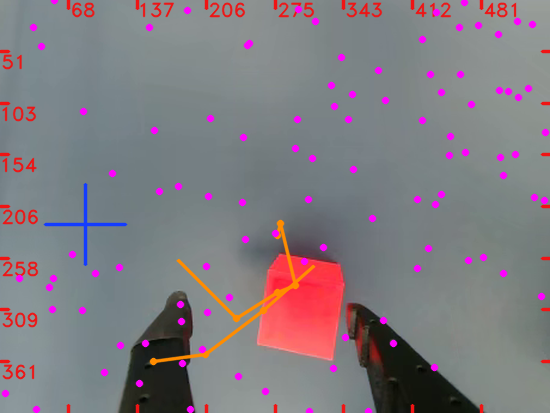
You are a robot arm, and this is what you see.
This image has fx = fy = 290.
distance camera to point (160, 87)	157 millimetres.
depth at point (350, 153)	152 millimetres.
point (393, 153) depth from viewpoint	150 millimetres.
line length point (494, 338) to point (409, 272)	55 millimetres.
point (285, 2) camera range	146 millimetres.
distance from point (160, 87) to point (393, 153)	128 millimetres.
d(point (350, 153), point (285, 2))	85 millimetres.
